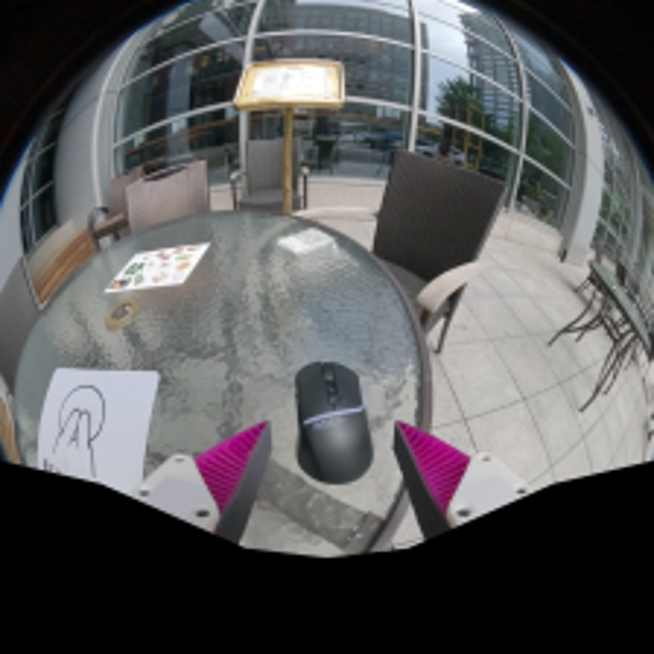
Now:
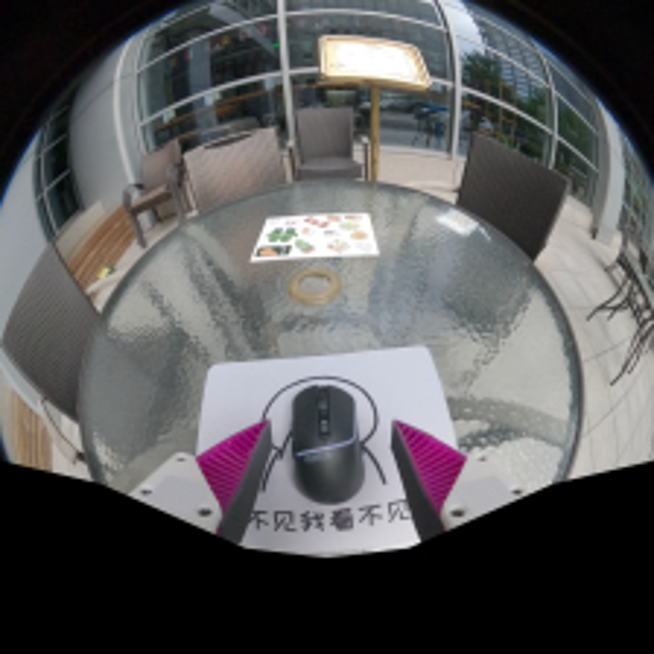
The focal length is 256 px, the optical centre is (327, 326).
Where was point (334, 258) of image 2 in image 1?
[148, 289]
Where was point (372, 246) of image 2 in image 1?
[183, 276]
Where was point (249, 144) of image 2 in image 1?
[183, 177]
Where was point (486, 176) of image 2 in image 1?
[407, 195]
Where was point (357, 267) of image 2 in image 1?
[158, 296]
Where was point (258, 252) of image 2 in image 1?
[112, 284]
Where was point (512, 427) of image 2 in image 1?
hidden
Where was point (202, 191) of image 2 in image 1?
[137, 222]
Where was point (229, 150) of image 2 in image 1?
[165, 182]
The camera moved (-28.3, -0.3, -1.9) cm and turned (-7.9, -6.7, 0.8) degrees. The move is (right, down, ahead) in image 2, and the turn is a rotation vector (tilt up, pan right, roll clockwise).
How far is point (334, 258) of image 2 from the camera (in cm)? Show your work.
Same point in image 1: (148, 289)
Lens distortion: too large to triangulate
Depth by eye: about 40.5 cm
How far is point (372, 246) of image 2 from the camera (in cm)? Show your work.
Same point in image 1: (183, 276)
Lens distortion: too large to triangulate
Depth by eye: about 42.2 cm
